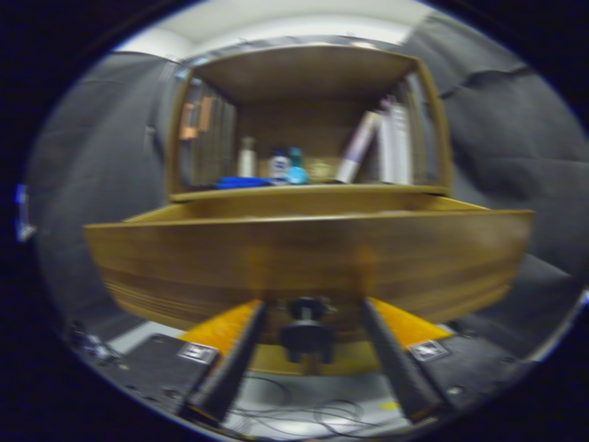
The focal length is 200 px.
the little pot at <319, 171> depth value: 564 millimetres
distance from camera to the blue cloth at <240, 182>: 526 millimetres
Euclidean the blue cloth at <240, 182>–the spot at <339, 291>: 470 millimetres
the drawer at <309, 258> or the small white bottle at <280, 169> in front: The drawer
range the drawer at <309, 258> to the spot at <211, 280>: 79 millimetres
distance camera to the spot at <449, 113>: 647 millimetres
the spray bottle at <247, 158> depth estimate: 605 millimetres
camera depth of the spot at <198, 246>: 130 millimetres
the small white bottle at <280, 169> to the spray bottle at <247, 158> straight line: 119 millimetres
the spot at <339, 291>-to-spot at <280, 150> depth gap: 469 millimetres
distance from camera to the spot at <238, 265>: 132 millimetres
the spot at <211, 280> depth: 138 millimetres
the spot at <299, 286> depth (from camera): 134 millimetres
